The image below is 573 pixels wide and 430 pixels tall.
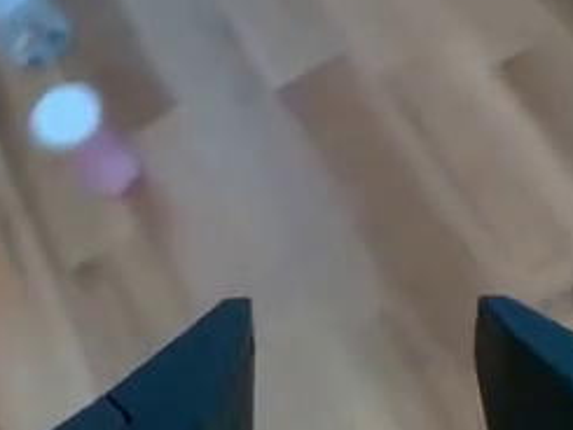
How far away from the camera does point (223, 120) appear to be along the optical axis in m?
0.361

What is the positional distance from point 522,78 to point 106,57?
20.6 centimetres

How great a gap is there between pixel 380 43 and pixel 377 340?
145 millimetres

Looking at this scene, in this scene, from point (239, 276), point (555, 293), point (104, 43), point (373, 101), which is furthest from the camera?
point (104, 43)

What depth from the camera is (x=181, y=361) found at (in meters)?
0.084

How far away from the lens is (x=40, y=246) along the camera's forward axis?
35.1 cm

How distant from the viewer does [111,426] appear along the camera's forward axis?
2.68 inches

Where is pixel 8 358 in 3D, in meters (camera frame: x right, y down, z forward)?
(-0.121, 0.063, 0.332)

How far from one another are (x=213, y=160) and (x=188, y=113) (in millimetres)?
29

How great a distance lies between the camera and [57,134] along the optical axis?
30.0 cm

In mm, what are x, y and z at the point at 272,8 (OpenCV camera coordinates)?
(-7, -105, 381)

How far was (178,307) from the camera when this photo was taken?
1.080 ft

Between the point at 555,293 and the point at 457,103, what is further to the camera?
the point at 457,103

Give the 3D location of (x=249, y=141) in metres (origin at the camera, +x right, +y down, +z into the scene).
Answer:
(-0.017, -0.035, 0.355)

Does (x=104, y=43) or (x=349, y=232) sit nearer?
(x=349, y=232)

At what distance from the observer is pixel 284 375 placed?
1.021 feet

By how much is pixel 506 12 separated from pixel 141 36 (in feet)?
0.599

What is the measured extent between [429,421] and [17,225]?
8.13 inches

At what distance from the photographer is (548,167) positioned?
327 millimetres

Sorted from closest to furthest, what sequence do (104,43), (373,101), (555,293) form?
(555,293), (373,101), (104,43)

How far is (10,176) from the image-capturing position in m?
0.368

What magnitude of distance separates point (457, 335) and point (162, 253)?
0.436 ft

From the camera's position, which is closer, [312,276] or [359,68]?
[312,276]
